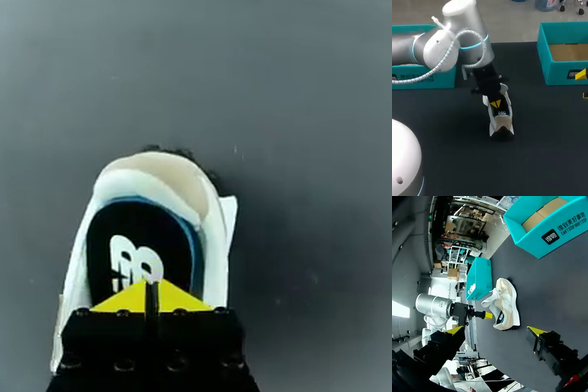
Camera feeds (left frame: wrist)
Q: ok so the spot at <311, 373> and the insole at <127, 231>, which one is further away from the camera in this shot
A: the spot at <311, 373>
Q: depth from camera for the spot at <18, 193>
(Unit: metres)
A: 0.247 m
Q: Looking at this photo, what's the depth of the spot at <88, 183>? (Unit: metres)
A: 0.243 m
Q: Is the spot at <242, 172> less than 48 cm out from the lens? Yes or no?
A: yes
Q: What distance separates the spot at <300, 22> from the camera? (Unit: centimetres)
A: 25.3 cm
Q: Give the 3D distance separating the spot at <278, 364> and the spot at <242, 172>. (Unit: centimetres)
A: 16.6 cm
